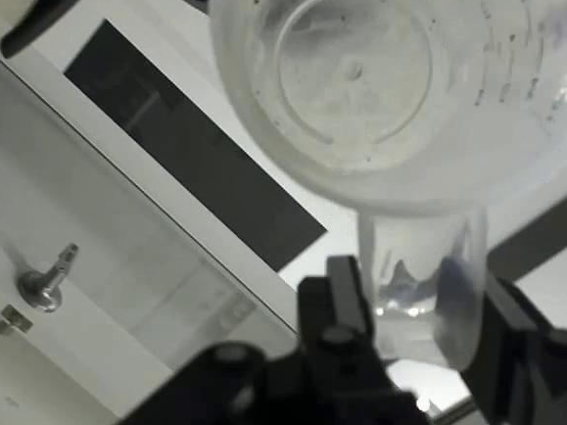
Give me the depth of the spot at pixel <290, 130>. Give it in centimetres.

14.5 centimetres.

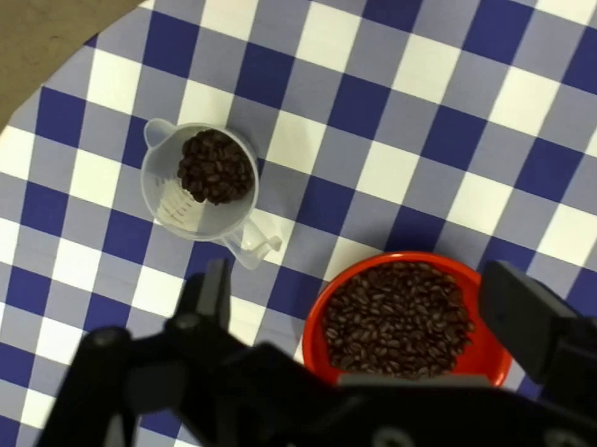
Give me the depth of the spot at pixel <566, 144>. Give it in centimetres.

37.6 centimetres.

